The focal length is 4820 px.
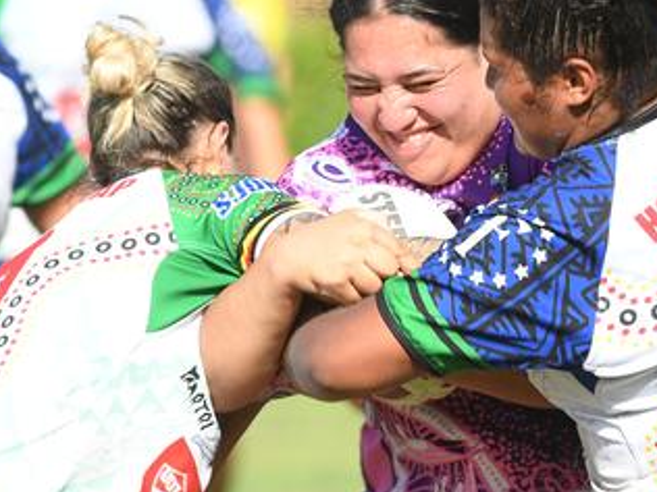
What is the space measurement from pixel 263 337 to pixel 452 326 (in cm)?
50

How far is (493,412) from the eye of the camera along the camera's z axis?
820 cm

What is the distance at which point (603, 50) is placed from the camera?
6968 mm

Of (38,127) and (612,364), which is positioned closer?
(612,364)

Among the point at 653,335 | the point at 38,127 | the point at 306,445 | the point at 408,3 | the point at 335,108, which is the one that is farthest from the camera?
the point at 335,108

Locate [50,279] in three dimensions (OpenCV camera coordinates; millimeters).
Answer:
(-425, 51, 7393)

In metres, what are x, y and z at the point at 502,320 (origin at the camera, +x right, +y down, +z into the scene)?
(0.25, 0.11, 6.81)

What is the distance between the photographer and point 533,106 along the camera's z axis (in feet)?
23.3

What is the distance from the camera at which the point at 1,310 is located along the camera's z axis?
24.6ft

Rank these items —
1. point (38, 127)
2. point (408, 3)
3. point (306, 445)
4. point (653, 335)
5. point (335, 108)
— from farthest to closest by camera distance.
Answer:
point (335, 108) > point (306, 445) > point (38, 127) > point (408, 3) > point (653, 335)

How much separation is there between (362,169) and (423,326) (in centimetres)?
135

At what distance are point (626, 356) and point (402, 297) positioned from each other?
0.34 meters

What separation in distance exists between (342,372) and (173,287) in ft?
1.31

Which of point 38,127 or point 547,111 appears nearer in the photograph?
point 547,111

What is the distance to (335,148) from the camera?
8.31 metres

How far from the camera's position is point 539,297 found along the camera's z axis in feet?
22.2

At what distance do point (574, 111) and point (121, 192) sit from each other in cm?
82

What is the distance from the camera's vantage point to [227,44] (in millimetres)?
15482

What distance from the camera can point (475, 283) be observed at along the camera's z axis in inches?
268

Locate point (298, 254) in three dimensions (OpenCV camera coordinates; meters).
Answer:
(-0.04, 0.01, 7.08)

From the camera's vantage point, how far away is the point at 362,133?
8297 millimetres

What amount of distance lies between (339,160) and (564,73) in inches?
50.9

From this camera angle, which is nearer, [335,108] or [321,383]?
[321,383]
